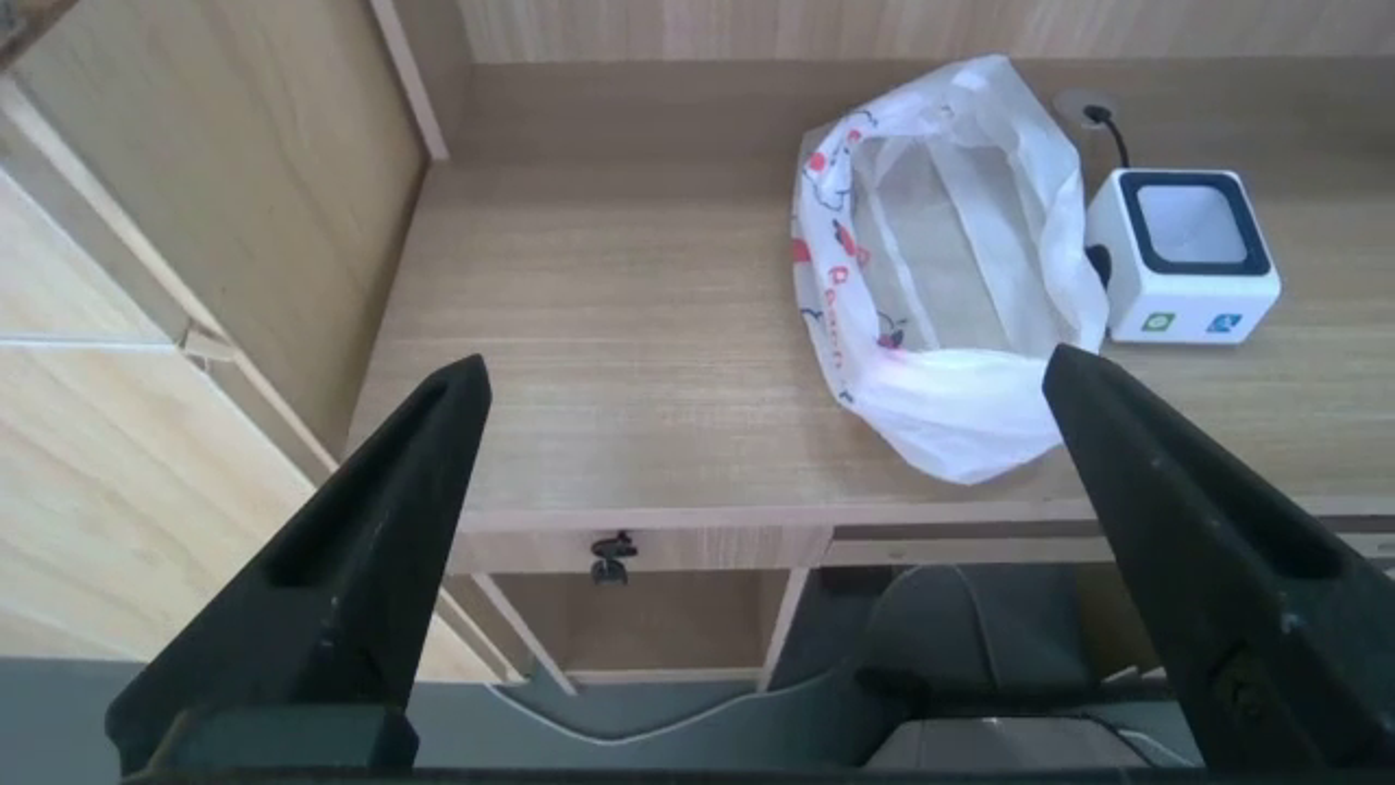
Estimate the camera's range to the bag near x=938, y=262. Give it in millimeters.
The depth is 554 millimeters.

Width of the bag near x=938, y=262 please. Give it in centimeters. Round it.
It measures about 21 centimeters.

